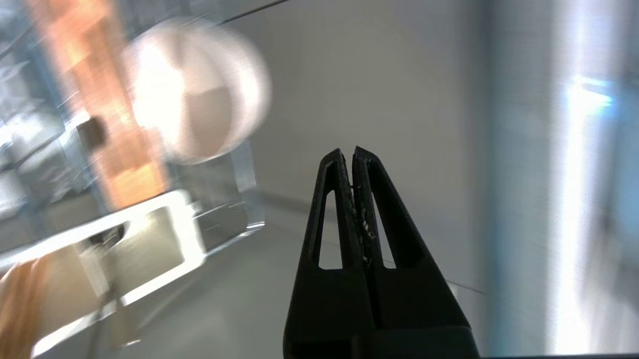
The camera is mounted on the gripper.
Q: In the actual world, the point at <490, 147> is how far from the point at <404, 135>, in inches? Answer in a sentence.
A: Between the point at <490, 147> and the point at <404, 135>, the distance is 3 in.
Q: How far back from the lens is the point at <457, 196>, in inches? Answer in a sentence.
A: Measured from the camera, the point at <457, 196> is 12 in away.
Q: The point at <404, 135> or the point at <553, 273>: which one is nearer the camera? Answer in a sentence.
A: Looking at the point at <404, 135> and the point at <553, 273>, what sits nearer the lens is the point at <553, 273>.
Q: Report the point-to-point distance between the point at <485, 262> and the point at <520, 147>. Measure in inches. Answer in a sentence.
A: The distance from the point at <485, 262> to the point at <520, 147> is 4 in.
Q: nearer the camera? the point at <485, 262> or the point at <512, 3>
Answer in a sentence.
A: Between the point at <485, 262> and the point at <512, 3>, the lens is nearest to the point at <512, 3>.
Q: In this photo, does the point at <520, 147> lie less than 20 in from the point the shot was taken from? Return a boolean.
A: True
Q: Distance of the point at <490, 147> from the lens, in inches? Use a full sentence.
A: The distance between the camera and the point at <490, 147> comes out to 10 in.
